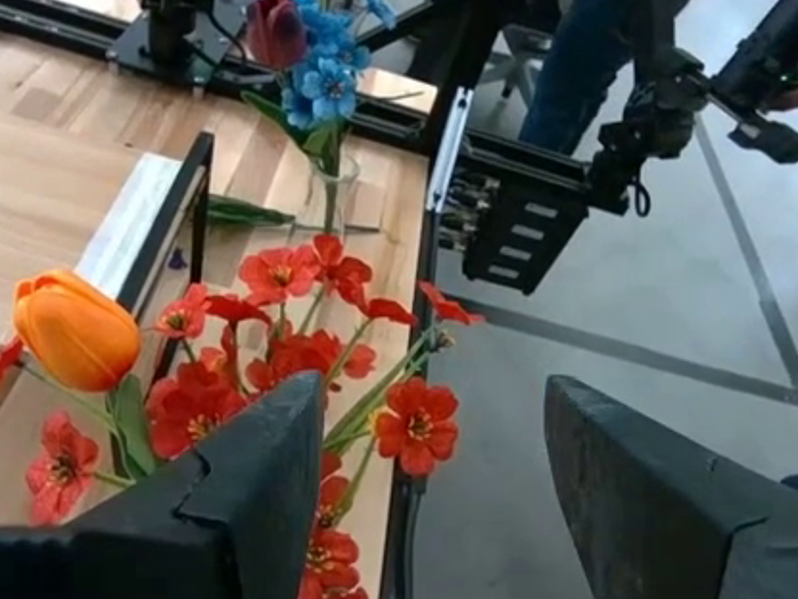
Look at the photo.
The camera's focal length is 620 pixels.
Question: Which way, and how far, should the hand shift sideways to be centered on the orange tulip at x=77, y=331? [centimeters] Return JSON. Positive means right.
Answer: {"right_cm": -11.0}

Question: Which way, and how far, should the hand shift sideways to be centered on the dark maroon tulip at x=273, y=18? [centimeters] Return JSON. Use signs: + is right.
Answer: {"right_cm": -7.9}

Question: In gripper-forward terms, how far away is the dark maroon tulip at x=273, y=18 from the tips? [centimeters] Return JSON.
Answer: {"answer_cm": 30.9}

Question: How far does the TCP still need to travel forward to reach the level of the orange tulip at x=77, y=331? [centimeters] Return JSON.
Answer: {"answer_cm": 8.7}

